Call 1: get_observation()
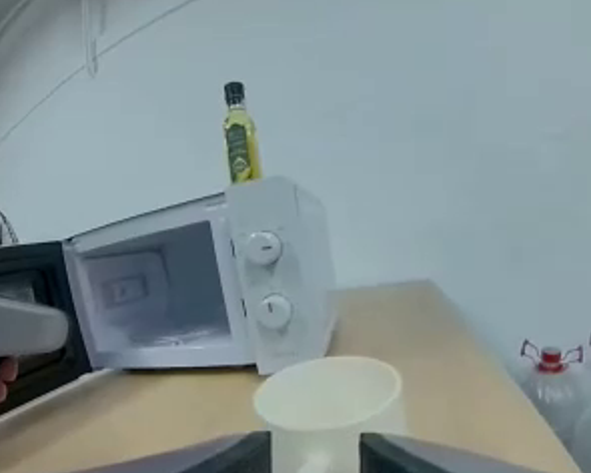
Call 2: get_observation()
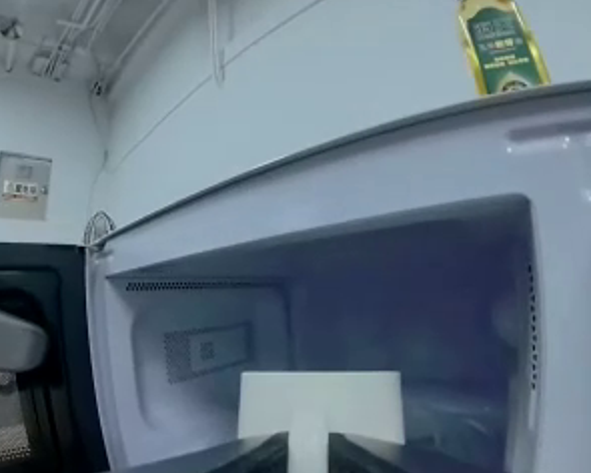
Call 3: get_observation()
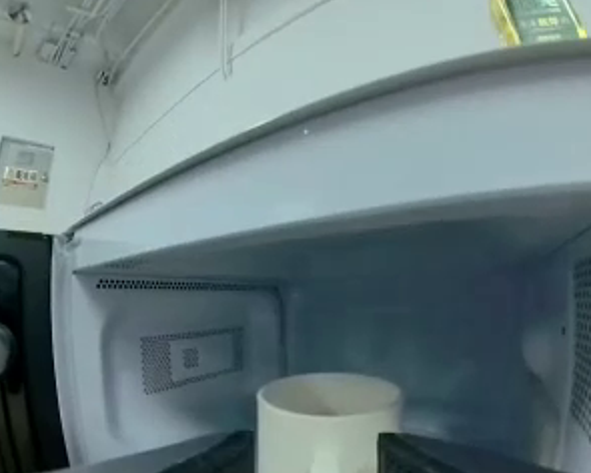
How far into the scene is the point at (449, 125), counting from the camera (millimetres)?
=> 60
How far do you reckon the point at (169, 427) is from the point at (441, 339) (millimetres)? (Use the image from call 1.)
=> 380
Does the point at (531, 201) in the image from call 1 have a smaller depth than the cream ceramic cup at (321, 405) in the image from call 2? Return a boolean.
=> false
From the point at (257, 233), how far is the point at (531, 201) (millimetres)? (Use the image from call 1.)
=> 948
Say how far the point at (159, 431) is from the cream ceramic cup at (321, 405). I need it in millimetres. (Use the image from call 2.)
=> 218
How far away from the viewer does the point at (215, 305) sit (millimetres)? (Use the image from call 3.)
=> 318
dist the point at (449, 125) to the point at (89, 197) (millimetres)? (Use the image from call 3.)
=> 2864
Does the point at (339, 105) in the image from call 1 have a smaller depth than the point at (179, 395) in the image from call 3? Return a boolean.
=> false
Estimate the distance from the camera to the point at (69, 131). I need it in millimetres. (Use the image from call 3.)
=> 2194
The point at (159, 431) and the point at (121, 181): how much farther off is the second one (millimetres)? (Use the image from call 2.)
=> 1869
